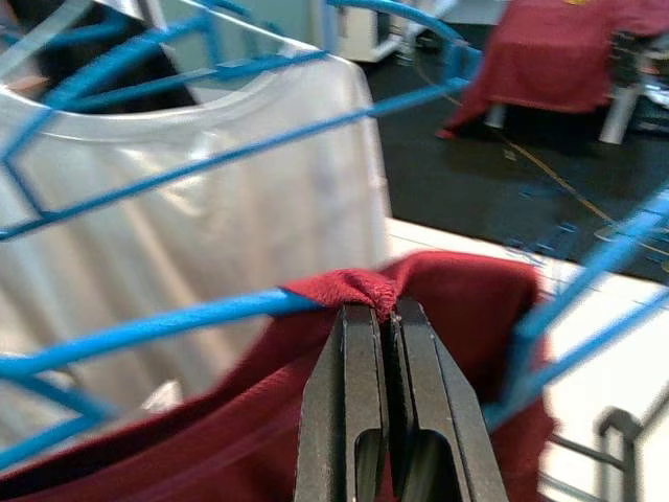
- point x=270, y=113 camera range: 36.0 cm
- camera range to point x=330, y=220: 44.7 cm
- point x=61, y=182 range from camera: 30.2 cm
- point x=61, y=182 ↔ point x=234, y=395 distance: 26.6 cm
